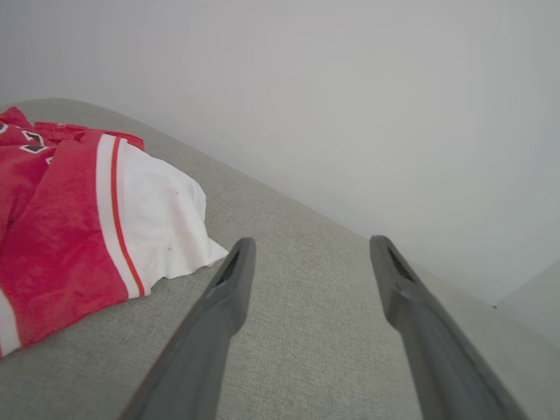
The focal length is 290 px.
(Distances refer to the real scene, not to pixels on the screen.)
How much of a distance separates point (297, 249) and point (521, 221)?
0.555m

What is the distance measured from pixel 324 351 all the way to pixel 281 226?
0.530ft

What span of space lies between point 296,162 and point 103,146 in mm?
370

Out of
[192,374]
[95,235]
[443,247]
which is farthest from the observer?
[443,247]

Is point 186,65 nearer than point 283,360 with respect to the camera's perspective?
No

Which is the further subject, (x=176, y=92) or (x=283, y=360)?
(x=176, y=92)

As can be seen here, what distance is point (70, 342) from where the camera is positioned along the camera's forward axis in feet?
0.626

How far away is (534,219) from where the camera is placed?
1.855ft

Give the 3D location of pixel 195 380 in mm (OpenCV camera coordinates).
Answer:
(-19, 37, 66)

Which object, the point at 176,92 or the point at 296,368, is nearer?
the point at 296,368

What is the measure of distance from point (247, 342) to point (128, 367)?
8.1cm

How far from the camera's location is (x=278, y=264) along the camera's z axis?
313 millimetres

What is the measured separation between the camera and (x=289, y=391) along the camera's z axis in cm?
21.9

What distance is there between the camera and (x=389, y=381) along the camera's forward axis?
0.259m

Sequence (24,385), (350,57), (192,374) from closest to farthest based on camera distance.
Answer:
(192,374) → (24,385) → (350,57)

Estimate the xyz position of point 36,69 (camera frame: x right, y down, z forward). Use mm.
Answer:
(-429, -248, 531)

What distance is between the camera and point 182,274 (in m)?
0.255

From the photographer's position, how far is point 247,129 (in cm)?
54.8

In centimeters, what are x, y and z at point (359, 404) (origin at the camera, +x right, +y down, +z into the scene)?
(6.4, 15.9, 23.2)

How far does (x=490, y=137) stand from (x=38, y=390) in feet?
2.149

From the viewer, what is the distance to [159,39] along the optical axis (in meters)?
0.491

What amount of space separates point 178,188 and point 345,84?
353 mm

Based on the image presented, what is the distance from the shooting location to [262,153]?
0.567 meters
